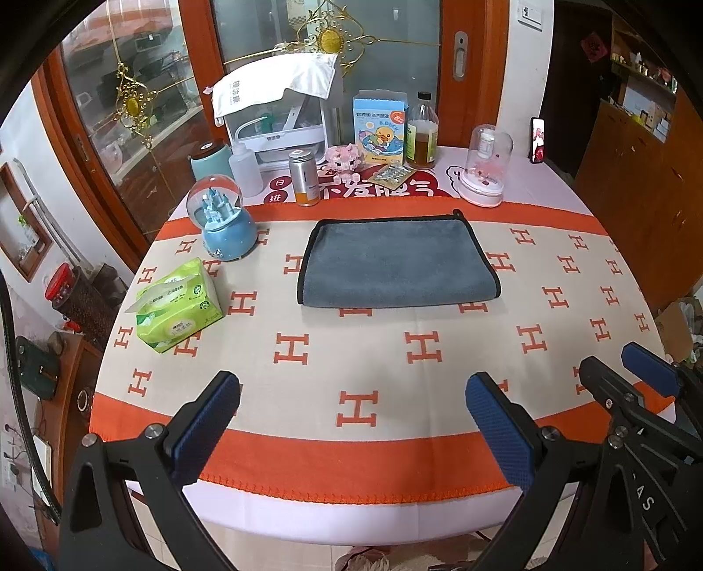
Along the viewing direction, how far away is the green tissue pack at (179, 304) in centimeters?
=> 33.0 cm
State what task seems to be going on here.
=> The robot arms seem to be set up to fold or unfold the grey cloth, though the photo doesn't show which.
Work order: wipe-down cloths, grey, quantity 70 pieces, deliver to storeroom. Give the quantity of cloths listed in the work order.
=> 70 pieces
Range to the tablecloth at (422, 351) in centimeters?
=> 33.8 cm
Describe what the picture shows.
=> Black robot grippers reach toward a table with an orange and cream cover, where a grey cloth lies in the middle with a tissue pack, a snow globe, a can, a bottle and other household items around it.
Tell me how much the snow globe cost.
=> I can't tell what the snow globe cost from a photo.
Pixel (350, 518) is how far from the camera in centimeters?
=> 22.4 cm
I'd like to know which is nearer the camera: the blue snow globe at (221, 219) or the can at (303, 178).
=> the blue snow globe
